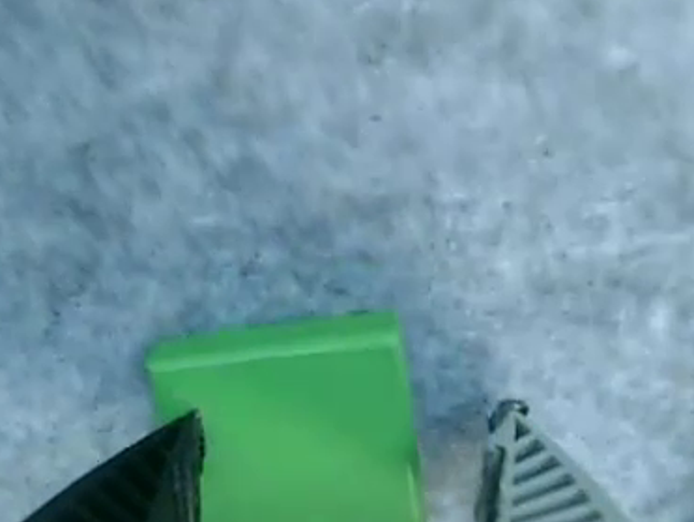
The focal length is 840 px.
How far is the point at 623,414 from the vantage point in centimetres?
12.4

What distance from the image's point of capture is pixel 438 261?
0.364ft

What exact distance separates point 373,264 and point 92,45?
43mm

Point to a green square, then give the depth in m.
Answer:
(298,433), 0.112 m

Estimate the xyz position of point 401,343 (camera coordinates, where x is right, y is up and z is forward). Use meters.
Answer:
(0.007, -0.010, 0.108)

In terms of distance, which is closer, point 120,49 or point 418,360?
point 120,49

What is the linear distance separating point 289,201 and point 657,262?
4.8 centimetres

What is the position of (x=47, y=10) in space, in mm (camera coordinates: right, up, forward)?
(-33, 28, 93)

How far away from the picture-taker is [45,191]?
10.2 centimetres

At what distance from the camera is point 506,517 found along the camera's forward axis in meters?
0.101

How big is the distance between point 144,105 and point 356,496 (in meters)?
0.060

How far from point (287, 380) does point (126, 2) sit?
0.163ft

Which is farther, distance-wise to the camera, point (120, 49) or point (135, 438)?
point (135, 438)

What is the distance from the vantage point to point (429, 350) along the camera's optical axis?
11.7 cm

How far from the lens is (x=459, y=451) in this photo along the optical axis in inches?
4.91

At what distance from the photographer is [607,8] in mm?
100

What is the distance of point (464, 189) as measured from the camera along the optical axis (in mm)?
107
